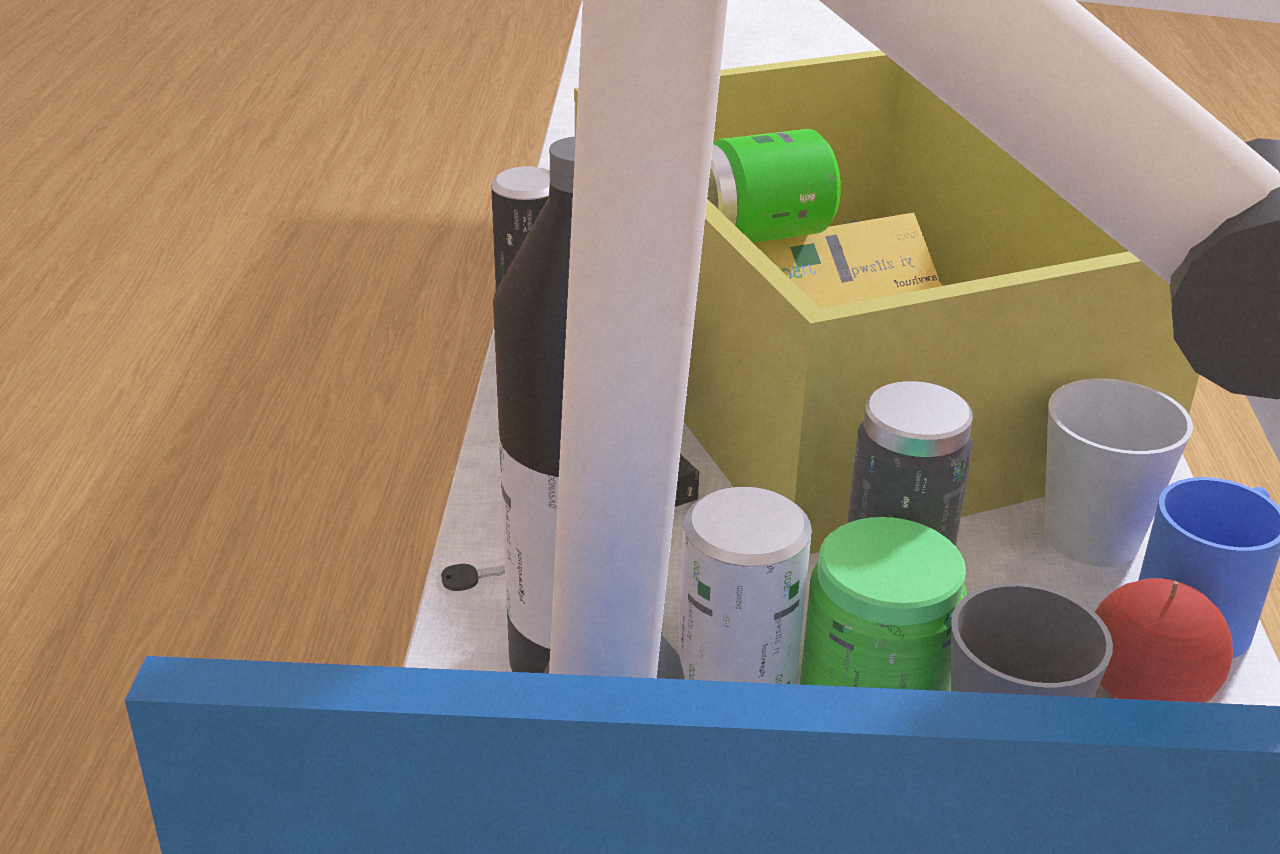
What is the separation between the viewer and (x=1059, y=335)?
0.912 metres

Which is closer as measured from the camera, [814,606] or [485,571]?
[814,606]

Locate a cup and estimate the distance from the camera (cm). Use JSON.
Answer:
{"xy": [1103, 480], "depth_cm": 88.0}

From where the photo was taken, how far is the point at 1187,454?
7.266ft

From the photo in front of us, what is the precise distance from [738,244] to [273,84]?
280.6cm

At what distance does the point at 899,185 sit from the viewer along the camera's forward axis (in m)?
1.270

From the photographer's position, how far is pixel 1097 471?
0.878 metres

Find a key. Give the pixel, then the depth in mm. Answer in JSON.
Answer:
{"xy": [467, 576], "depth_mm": 901}

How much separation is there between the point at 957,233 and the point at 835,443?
0.381 m

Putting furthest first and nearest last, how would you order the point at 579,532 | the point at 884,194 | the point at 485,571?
the point at 884,194 → the point at 485,571 → the point at 579,532

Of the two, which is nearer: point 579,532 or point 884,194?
point 579,532

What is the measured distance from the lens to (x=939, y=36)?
0.442 m

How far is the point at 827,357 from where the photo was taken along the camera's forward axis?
0.850 m

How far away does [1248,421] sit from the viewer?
229.5 centimetres

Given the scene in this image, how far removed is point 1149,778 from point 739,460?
54.3 cm

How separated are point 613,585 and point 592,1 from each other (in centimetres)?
23.3

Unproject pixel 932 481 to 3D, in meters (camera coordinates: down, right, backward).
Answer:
(0.029, 0.157, -0.789)

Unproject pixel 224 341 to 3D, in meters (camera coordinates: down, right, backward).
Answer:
(-0.143, -0.695, -2.455)

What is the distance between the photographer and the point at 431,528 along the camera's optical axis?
2.032 meters
